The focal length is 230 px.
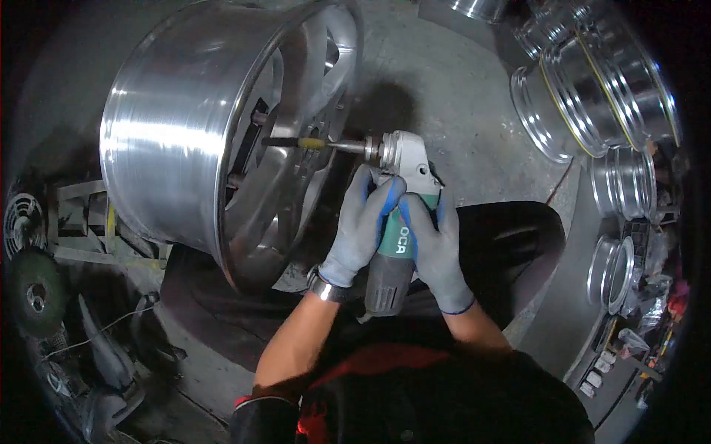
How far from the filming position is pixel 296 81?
0.700 ft

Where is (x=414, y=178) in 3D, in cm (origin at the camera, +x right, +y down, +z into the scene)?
(7.1, -5.3, 23.9)

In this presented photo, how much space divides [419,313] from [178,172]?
41.3 cm

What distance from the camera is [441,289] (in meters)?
0.276

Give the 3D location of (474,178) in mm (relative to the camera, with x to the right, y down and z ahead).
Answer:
(430, -167, 693)

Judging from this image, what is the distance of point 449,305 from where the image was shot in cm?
27.5

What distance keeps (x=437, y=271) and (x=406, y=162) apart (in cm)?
13.7

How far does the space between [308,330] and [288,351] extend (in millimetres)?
46

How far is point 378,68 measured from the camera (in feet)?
2.178

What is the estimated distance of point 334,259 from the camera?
0.290m

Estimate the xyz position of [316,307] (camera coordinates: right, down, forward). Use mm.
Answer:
(-44, 106, 284)

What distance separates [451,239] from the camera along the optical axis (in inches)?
10.21

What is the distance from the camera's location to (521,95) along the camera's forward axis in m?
0.616

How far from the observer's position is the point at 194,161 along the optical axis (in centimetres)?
16.7

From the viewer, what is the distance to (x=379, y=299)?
12.20 inches

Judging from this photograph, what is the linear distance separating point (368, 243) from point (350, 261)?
36mm
